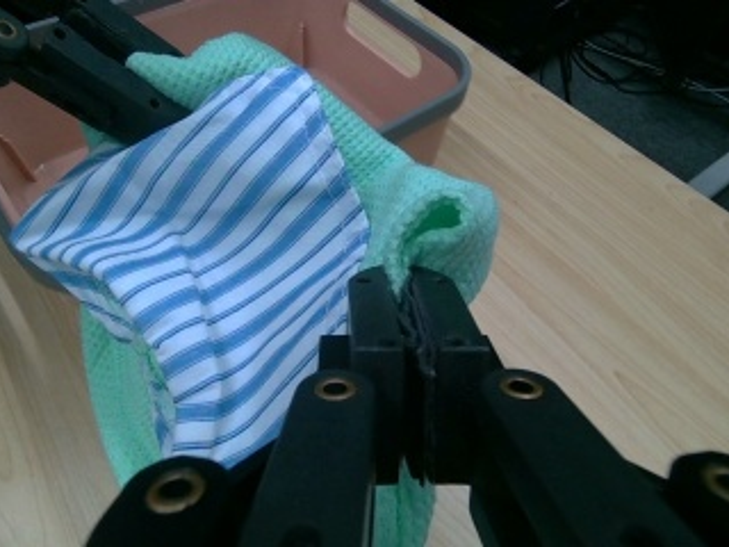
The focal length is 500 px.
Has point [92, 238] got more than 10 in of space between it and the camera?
no

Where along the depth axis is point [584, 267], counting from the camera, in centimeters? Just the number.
34

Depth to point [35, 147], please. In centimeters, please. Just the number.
33

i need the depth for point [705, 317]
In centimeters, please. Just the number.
32

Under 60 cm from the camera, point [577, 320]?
yes

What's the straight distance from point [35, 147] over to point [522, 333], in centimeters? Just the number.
34

